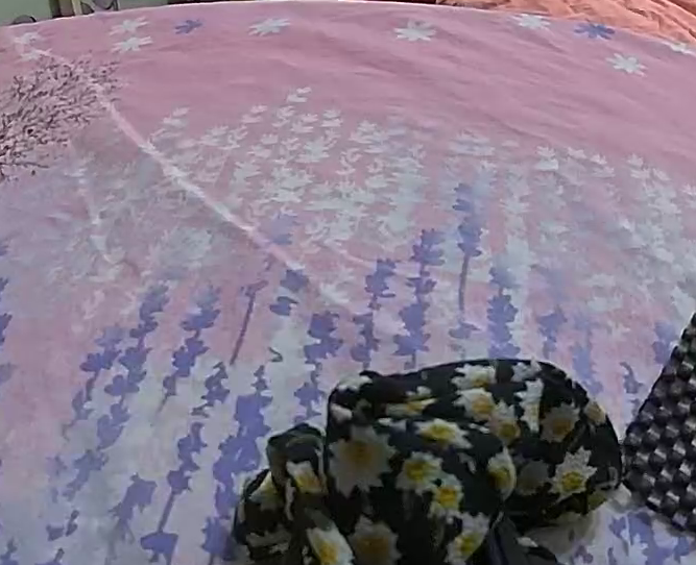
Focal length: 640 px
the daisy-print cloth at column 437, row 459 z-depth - 3.6 inches
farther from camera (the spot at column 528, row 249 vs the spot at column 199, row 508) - The spot at column 528, row 249
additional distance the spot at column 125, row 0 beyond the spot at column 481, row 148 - 55.6 inches
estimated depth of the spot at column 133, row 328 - 6.8 inches
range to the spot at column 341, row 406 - 4.0 inches
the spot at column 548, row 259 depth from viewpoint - 7.4 inches
